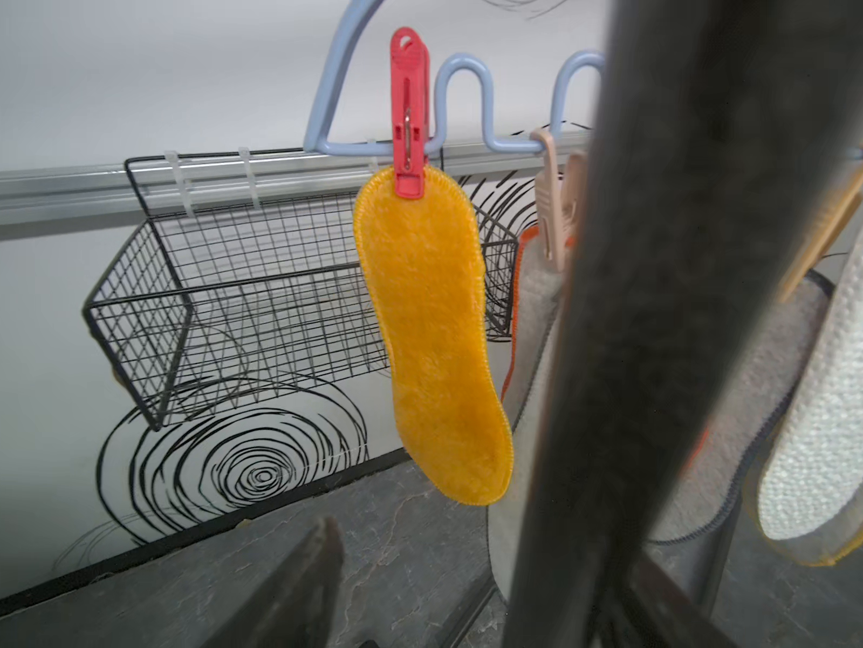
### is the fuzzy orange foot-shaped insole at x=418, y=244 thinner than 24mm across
No

